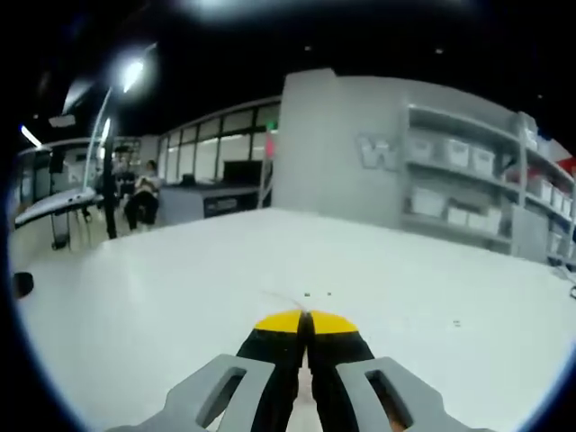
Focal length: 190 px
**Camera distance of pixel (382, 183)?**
Approx. 2.29 meters

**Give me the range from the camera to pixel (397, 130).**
Approx. 2.07 meters

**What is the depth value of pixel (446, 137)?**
Approx. 1.68 meters

